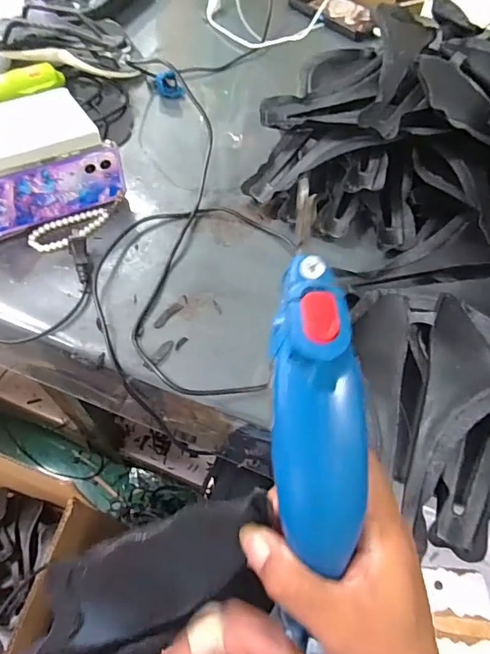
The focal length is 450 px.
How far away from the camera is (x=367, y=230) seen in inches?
21.59

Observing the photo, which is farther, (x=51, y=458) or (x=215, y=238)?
(x=51, y=458)

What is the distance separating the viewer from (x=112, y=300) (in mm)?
481

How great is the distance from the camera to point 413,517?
380 mm

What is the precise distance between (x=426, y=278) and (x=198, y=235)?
25.8 centimetres

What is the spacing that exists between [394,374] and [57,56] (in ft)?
2.11

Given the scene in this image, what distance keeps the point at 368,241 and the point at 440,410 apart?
0.23 m

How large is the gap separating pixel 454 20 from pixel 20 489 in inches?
47.07

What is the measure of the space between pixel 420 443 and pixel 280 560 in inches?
9.34

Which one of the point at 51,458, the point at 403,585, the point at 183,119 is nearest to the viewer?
the point at 403,585

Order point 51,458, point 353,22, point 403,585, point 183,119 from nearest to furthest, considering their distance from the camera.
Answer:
point 403,585, point 183,119, point 353,22, point 51,458

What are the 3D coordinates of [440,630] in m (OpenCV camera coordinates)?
(0.219, 0.342, 0.521)

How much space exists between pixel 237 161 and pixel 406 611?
538 mm

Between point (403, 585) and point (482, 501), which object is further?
point (482, 501)

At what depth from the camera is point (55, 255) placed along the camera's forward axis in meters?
0.51

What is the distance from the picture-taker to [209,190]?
572 mm

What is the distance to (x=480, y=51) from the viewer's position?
0.51m

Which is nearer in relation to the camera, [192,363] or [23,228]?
[192,363]

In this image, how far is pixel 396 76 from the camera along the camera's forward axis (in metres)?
0.49

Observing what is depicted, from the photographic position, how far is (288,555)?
8.08 inches

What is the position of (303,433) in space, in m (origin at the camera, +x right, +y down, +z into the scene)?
(0.025, 0.046, 0.197)

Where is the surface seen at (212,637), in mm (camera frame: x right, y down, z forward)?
(-17, 155, 225)

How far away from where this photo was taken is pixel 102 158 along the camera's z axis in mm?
497
